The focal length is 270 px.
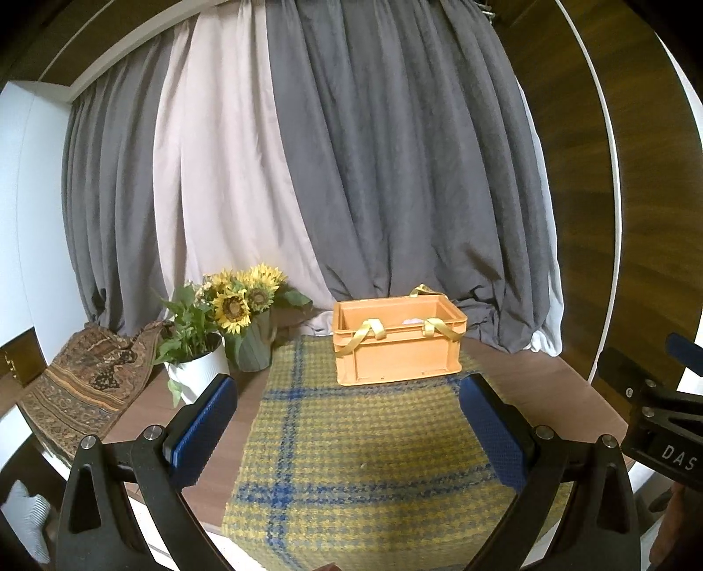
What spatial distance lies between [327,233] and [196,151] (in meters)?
0.472

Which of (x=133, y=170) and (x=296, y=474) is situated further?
(x=133, y=170)

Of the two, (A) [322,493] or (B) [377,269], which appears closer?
(A) [322,493]

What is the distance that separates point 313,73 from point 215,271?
2.067ft

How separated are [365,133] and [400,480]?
30.09 inches

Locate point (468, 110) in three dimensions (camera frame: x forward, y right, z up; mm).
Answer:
(543, 321, 503)

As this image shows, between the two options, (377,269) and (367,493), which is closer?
(367,493)

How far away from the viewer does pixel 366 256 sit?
738 mm

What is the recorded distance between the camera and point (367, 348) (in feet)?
1.832

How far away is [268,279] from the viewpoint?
65.4cm

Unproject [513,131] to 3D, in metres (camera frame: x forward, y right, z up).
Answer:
(0.481, 0.406, 0.412)

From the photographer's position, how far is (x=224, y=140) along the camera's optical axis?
627 mm

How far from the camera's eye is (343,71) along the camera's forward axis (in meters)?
0.537

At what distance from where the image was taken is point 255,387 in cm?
59.7

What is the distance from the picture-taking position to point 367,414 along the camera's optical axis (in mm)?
485

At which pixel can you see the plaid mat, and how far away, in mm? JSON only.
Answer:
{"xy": [364, 443], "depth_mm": 413}

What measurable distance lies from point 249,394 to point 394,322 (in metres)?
0.413

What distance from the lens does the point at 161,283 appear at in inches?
30.24
